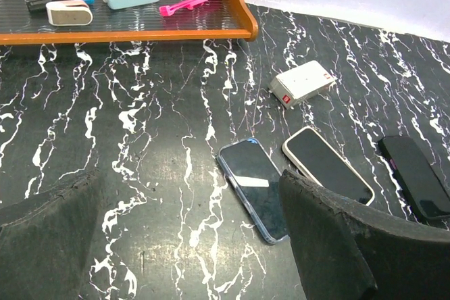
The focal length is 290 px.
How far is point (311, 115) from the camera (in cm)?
51.6
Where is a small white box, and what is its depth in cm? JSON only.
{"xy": [296, 84], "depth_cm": 50.0}
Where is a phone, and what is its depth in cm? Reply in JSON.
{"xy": [249, 168], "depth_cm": 42.1}
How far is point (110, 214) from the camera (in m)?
0.355
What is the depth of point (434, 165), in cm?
52.3
